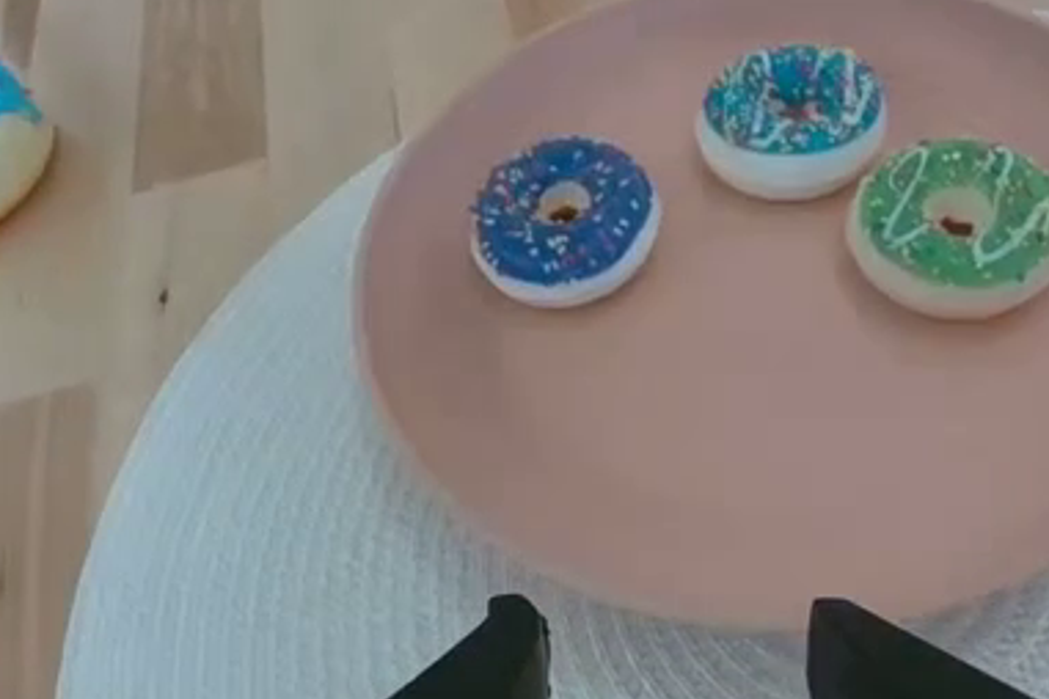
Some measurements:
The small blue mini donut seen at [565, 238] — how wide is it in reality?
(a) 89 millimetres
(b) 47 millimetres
b

